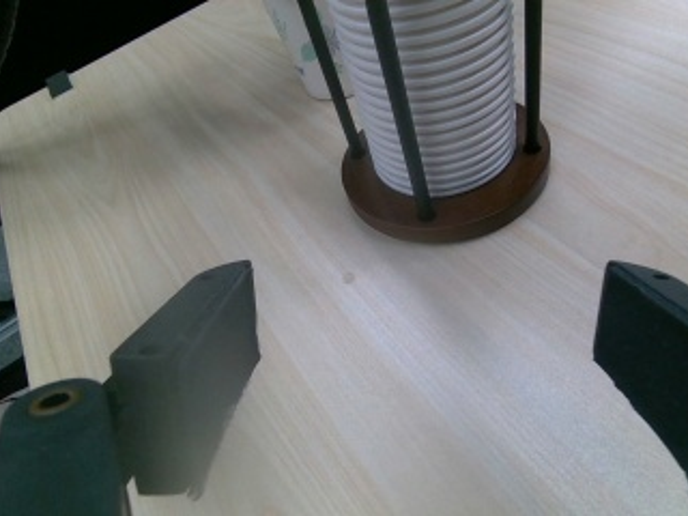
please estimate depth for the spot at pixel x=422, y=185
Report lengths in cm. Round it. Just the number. 19
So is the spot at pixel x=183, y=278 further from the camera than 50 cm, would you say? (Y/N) N
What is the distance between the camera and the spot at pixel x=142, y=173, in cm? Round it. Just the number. 33
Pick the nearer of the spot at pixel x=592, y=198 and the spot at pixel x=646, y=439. spot at pixel x=646, y=439
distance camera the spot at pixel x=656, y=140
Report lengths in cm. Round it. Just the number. 21
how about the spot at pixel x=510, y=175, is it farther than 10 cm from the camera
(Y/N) Y
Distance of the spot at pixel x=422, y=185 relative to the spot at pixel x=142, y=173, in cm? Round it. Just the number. 22
